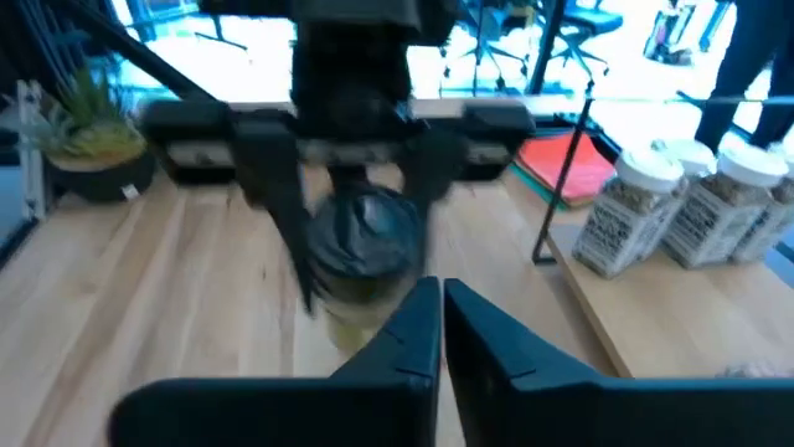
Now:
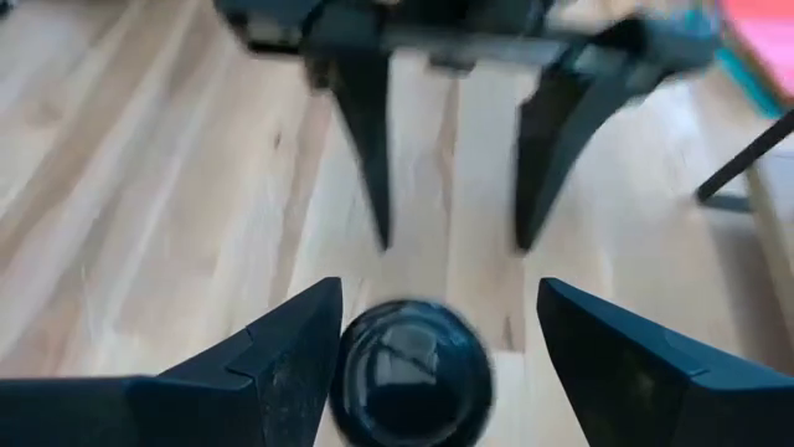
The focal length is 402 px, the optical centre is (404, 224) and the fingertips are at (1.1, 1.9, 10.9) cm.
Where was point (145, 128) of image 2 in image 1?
[165, 283]
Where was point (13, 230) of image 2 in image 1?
[74, 370]
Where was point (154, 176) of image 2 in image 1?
[179, 312]
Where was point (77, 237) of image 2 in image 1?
[128, 363]
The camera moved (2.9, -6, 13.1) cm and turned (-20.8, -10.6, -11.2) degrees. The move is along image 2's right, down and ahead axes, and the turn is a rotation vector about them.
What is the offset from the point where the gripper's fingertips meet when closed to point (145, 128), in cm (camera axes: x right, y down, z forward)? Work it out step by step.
In image 1: (165, 283)
Lens distortion: small
With the camera's turn undone = (165, 283) rotated by (20.8, 10.6, 11.2) degrees = (259, 98)
Disparity in x = 259 - 145 = 114 px
Pixels from centre = 259 - 404 = -145 px
Depth = (focal length * move right - pixels from centre * move ahead) / disparity = (402 * 2.9 - (-145) * 13.1) / 114 = (1165.8 - (-1899.5)) / 114 = 3065.3 / 114 = 26.9 cm
Right of the camera ~ -17.5 cm
Down from the camera ~ -6.5 cm
From the fingertips = (right, down, depth) - fingertips = (-17.5, -6.5, 26.9) - (1.1, 1.9, 10.9) = (-18.6, -8.4, 16.0) cm
Would the fingertips close on that exact spot? no
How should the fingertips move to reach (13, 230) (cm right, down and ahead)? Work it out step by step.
In image 1: (74, 370)
Lens distortion: small
With the camera's turn undone = (74, 370) rotated by (20.8, 10.6, 11.2) degrees = (186, 161)
Disparity in x = 186 - 13 = 173 px
Pixels from centre = 186 - 404 = -218 px
Depth = (focal length * move right - pixels from centre * move ahead) / disparity = (402 * 2.9 - (-218) * 13.1) / 173 = (1165.8 - (-2855.8)) / 173 = 4021.6 / 173 = 23.2 cm
Right of the camera ~ -22.9 cm
Down from the camera ~ 0.3 cm
From the fingertips = (right, down, depth) - fingertips = (-22.9, 0.3, 23.2) - (1.1, 1.9, 10.9) = (-24.0, -1.6, 12.3) cm
Would the fingertips close on that exact spot? no
